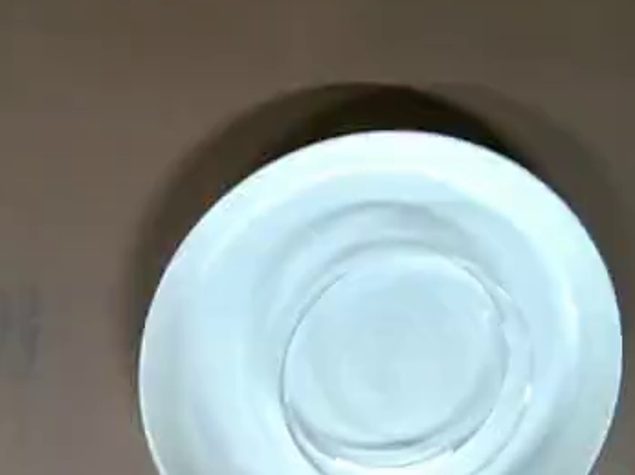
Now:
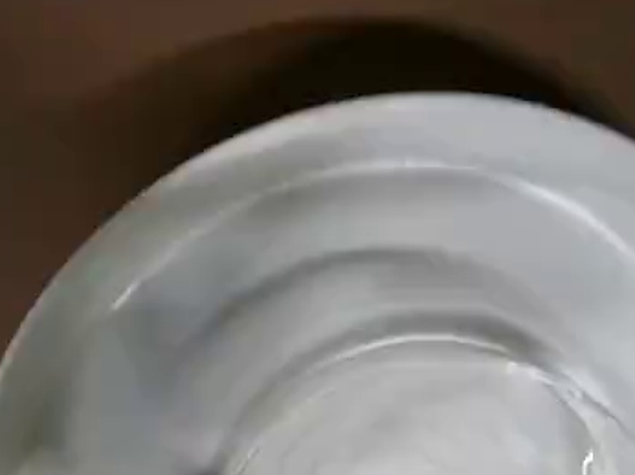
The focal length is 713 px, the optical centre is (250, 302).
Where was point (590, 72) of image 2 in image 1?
[500, 125]
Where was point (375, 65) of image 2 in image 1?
[381, 111]
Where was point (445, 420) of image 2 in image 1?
[403, 314]
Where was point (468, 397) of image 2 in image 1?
[417, 301]
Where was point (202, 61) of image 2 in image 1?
[288, 101]
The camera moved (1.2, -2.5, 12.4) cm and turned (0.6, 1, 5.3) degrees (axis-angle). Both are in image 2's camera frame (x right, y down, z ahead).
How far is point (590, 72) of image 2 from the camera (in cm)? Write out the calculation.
Same point in image 1: (500, 125)
Lens distortion: small
Corrected for the turn = (500, 125) rotated by (-0.6, -1, -5.3) degrees = (469, 112)
Shift in x = 469 - 590 = -121 px
Pixels from centre = 469 - 250 = 219 px
Depth = (focal length · move right - pixels from centre · move ahead) / shift = (713 · 1.2 - 219 · 12.4) / (-121) = (855.6 - 2715.6) / (-121) = -1860 / (-121) = 15.4 cm
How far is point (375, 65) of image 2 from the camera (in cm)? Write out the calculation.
Same point in image 1: (381, 111)
Lens distortion: small
Corrected for the turn = (381, 111) rotated by (-0.6, -1, -5.3) degrees = (350, 109)
Shift in y = 109 - 65 = 44 px
Pixels from centre = 109 - 302 = -193 px
Depth = (focal length · move down - pixels from centre · move ahead) / shift = (713 · (-2.5) - (-193) · 12.4) / 44 = (-1782.5 - (-2393.2)) / 44 = 610.7 / 44 = 13.9 cm
